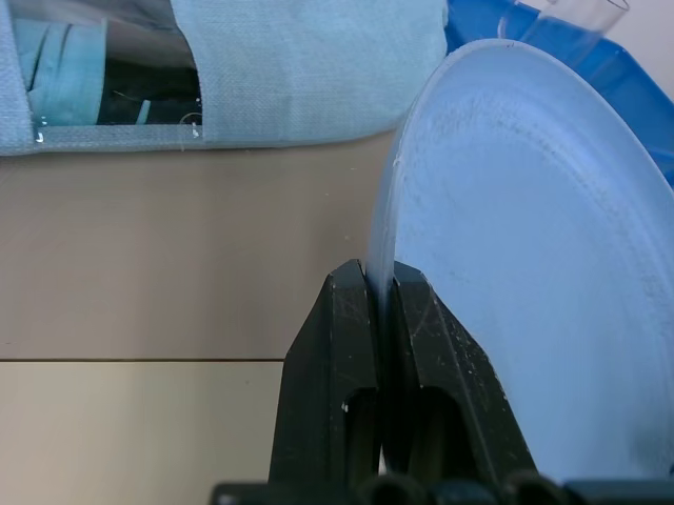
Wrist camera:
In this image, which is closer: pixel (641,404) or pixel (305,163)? Going with pixel (641,404).
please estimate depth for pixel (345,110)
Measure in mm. 305 millimetres.
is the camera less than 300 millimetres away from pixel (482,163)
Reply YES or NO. YES
